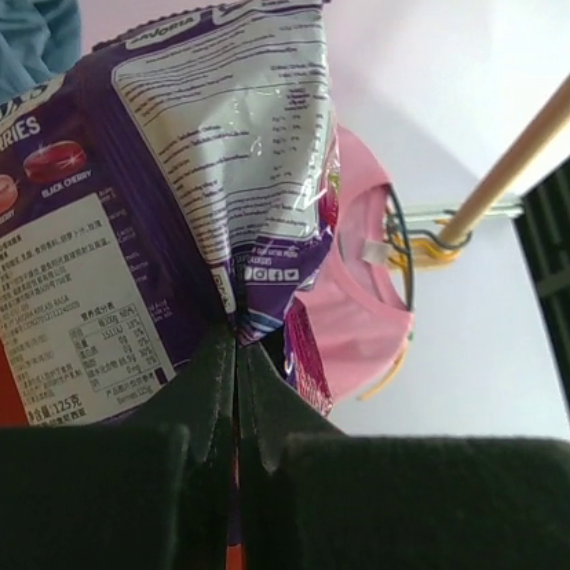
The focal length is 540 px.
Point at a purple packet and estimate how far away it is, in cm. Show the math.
Location: (141, 200)
Edges: (124, 36), (219, 320)
Span in the image = √((219 − 124)² + (320 − 36)²) = 299 px
Actual span ≈ 8.2 cm
Distance from the camera = focal length × actual span ÷ span in the image = 540 × 8.2 ÷ 299 = 14.8 cm
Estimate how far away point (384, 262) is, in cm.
67.7
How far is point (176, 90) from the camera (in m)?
0.135
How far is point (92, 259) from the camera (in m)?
0.139
